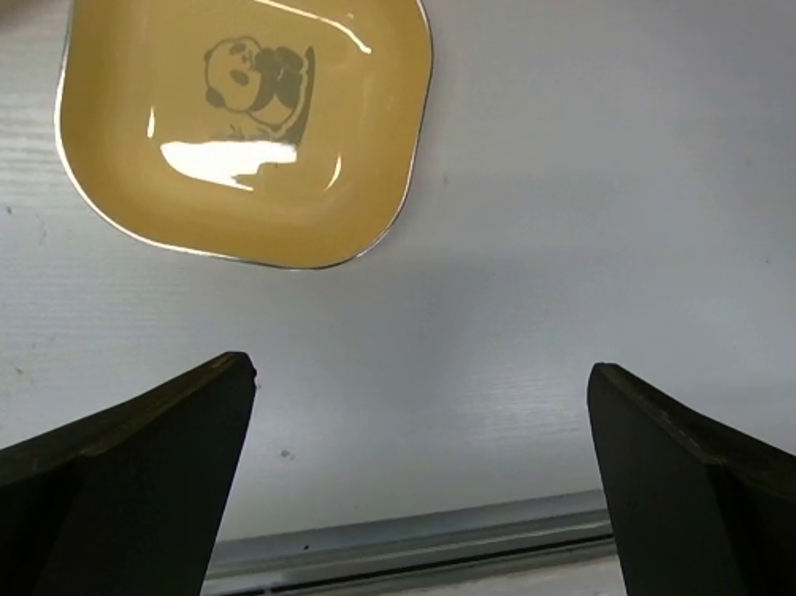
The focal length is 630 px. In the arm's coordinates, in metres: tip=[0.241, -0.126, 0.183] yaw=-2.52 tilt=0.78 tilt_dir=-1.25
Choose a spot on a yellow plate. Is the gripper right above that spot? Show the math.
Yellow plate: pixel (243, 87)
Spot straight below the gripper: (335, 286)
Error right in the image ≈ -0.040 m
Error up in the image ≈ 0.093 m
Image right, in the arm's axes = (cos(yaw), sin(yaw)) = (cos(-2.52), sin(-2.52)) = (-0.813, -0.582)
Image up, in the arm's axes = (-sin(yaw), cos(yaw)) = (0.582, -0.813)
Move = error right * image right + error up * image up = -0.040 * (-0.813, -0.582) + 0.093 * (0.582, -0.813) = (0.087, -0.052) m
Target = tip + move = (0.241, -0.126) + (0.087, -0.052) = (0.328, -0.178) m
Length of the move = sqrt(0.087^2 + (-0.052)^2) = 0.101 m
Lined up (within 0.02 m)? 0.101 >= 0.02, so no
